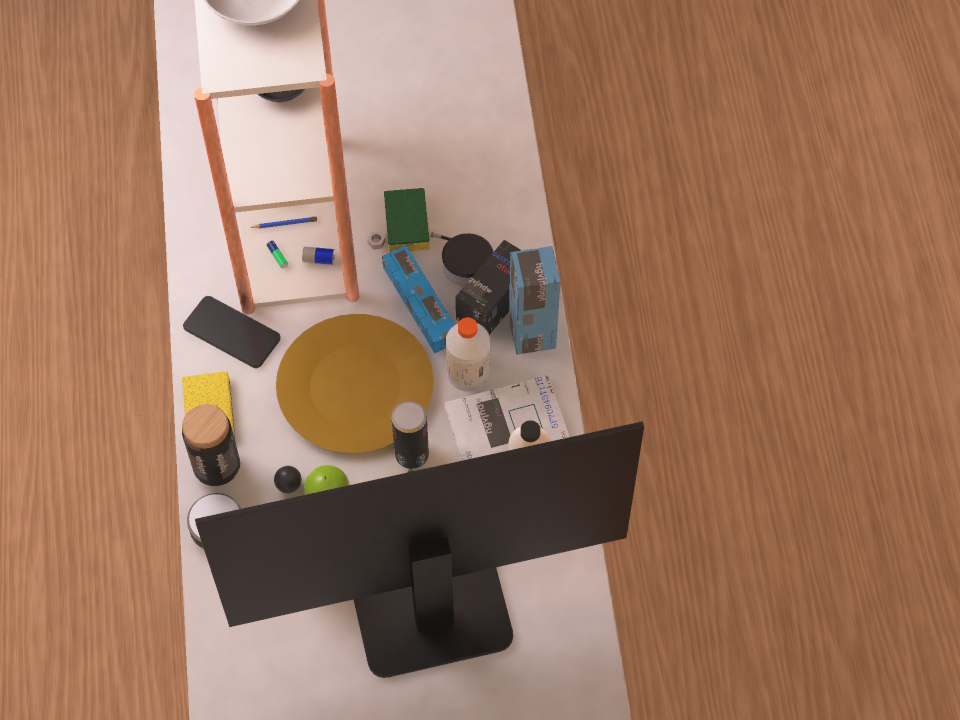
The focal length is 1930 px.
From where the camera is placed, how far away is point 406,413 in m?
2.89

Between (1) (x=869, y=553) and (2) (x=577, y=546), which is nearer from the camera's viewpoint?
(2) (x=577, y=546)

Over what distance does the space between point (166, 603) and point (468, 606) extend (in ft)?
2.98

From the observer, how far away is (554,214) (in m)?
3.99

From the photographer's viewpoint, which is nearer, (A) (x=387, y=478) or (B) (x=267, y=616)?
(A) (x=387, y=478)

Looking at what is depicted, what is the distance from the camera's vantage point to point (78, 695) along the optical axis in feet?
11.47

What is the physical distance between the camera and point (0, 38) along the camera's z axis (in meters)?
4.21

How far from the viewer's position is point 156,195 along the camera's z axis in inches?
158.15

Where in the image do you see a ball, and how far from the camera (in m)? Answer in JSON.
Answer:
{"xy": [287, 479], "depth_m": 2.945}

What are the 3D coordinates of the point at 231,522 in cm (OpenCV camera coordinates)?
(-31.5, 20.6, 244.0)

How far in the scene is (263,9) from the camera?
2690mm

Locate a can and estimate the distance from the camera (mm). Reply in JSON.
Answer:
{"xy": [464, 256], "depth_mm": 3143}

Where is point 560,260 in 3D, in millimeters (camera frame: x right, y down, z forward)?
(164, -203, 3938)

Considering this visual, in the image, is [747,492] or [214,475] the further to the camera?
[747,492]

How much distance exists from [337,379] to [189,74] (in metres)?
0.67

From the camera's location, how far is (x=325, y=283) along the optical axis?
3.14 m

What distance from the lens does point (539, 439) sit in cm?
286.8

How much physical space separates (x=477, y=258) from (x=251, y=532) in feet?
2.69

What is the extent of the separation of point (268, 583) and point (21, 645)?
1.09 m
